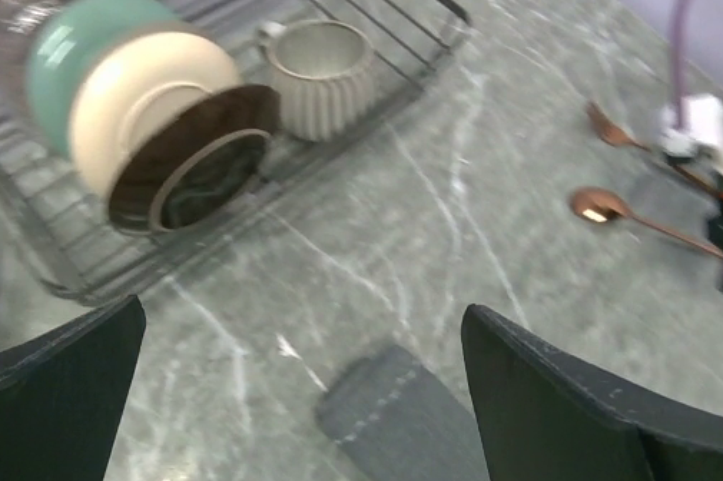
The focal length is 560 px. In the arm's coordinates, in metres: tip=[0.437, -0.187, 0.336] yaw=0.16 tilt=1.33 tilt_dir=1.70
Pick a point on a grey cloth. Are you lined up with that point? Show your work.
Grey cloth: pixel (388, 411)
Going straight down, the gripper lands at: (263, 446)
Error right in the picture ≈ 0.091 m
Error up in the picture ≈ 0.024 m
Picture right, in the arm's axes = (cos(yaw), sin(yaw)) = (cos(0.16), sin(0.16)) = (0.987, 0.159)
Picture up, in the arm's axes = (-sin(yaw), cos(yaw)) = (-0.159, 0.987)
Move = error right * picture right + error up * picture up = 0.091 * (0.987, 0.159) + 0.024 * (-0.159, 0.987) = (0.086, 0.038) m
Target = tip + move = (0.437, -0.187) + (0.086, 0.038) = (0.523, -0.149) m
Length of the move = sqrt(0.086^2 + 0.038^2) = 0.094 m
Lined up (within 0.02 m)? 0.094 >= 0.02, so no
